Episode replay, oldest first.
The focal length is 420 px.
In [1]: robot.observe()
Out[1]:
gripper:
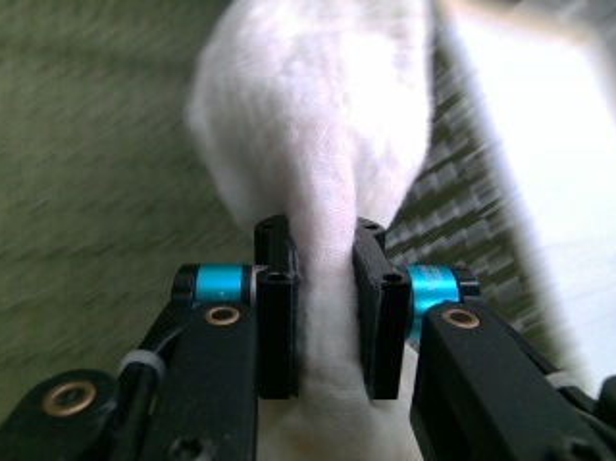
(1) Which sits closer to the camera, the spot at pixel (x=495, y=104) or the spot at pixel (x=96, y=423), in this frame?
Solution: The spot at pixel (x=96, y=423)
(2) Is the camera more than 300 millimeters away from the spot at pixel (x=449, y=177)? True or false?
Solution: False
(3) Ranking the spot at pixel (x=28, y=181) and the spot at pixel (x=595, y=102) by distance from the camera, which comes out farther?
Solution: The spot at pixel (x=595, y=102)
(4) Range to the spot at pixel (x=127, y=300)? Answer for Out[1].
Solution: 187 millimeters
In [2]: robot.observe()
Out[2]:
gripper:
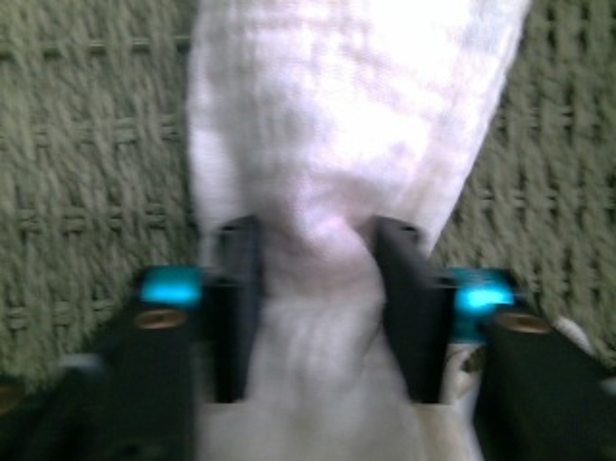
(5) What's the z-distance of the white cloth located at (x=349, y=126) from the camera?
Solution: 89 millimeters
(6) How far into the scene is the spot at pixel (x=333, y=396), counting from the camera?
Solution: 87 millimeters
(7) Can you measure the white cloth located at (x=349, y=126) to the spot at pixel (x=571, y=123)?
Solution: 76 millimeters
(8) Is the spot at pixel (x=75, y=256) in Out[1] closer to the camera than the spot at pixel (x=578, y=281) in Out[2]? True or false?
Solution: False
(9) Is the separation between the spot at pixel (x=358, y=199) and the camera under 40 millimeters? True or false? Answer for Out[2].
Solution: False
